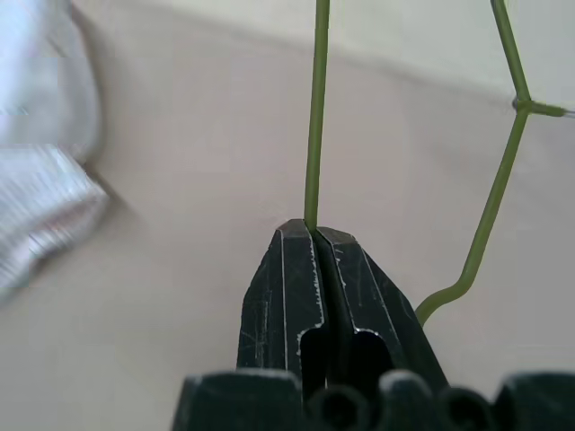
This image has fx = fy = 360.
1. Which one's nearer, pixel <148, 155> or pixel <33, 175>?
pixel <33, 175>
2. Which one's nearer, pixel <30, 246> or pixel <26, 417>?
pixel <26, 417>
3. What is the distance between the camera and pixel <58, 196>?
14.3 cm
4. Estimate the camera's range to pixel <32, 288>.
13.5 cm
5. Where along the depth axis is pixel <115, 231>, counting from the camera?
15.0 cm
